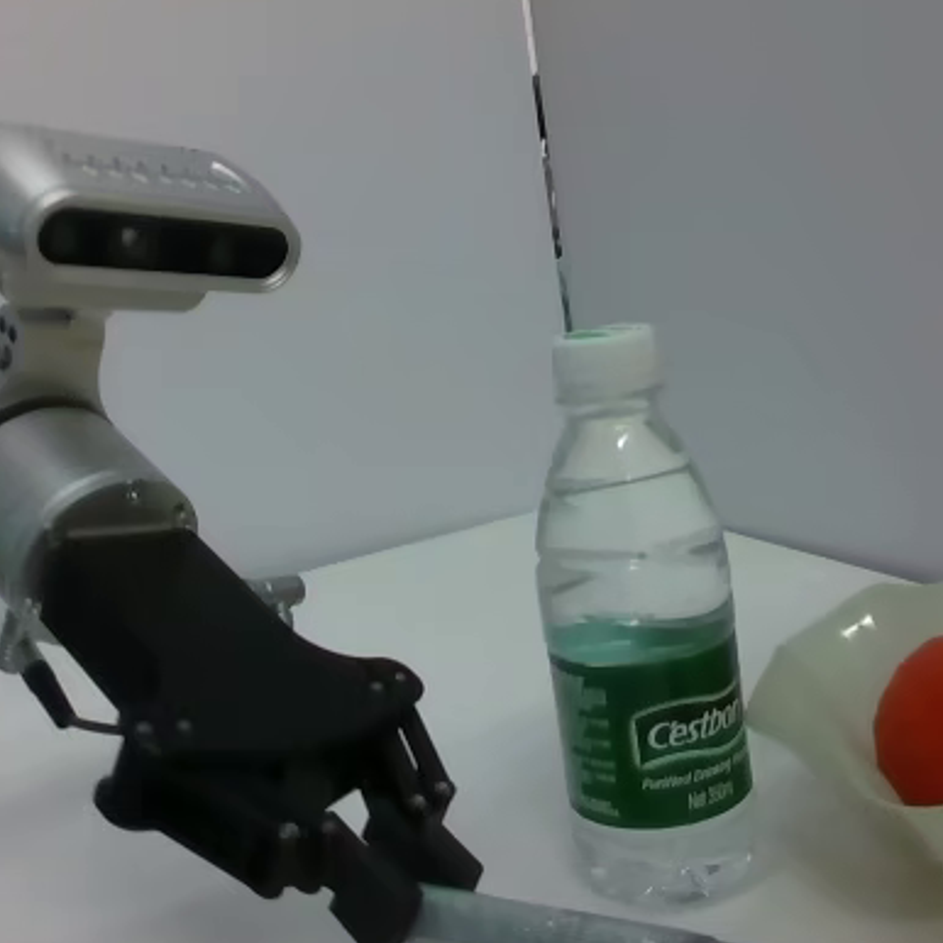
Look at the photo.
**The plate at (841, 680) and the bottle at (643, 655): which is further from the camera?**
plate

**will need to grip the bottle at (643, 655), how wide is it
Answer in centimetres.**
5.8

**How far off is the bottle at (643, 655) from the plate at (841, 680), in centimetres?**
11.0

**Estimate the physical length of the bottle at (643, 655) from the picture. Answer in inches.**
7.0

